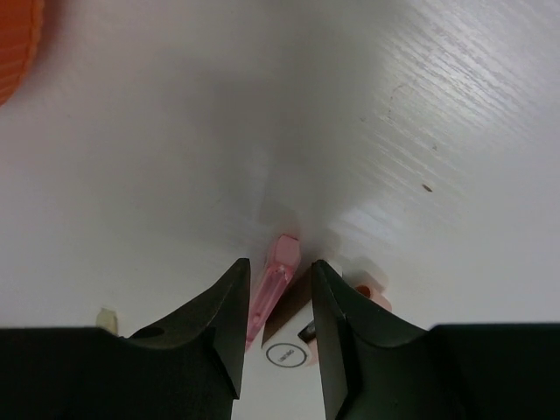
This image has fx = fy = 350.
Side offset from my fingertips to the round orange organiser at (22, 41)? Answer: left 8.2 cm
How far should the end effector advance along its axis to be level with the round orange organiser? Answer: 3.4 cm
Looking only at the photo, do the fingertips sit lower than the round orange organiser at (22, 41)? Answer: yes
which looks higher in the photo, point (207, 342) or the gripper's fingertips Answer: the gripper's fingertips
